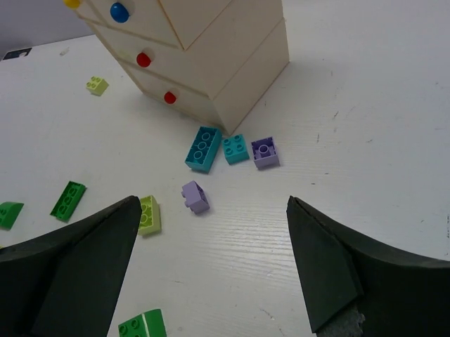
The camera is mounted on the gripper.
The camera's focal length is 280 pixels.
**Question:** In image coordinates where y increases downward, which object has the bigger y value: the blue knob near x=119, y=13 or the lilac brick near x=194, y=196?
**Answer:** the lilac brick

**Question:** Stitching this image onto the right end of a panorama, would the blue knob near x=119, y=13 sit nearer the stitch line than the far edge?
**Answer:** yes

**Question:** One statement says the green brick near x=66, y=205 is right of the image centre; another says it is left. Which should be accepted, the first or the second?
**Answer:** the second

**Question:** Which vertical rule-of-thirds line is the red knob near x=143, y=60 farther from: left or right?
**Answer:** right

**Question:** Which half of the photo would you search to find the blue knob near x=119, y=13, right or left?
**Answer:** left

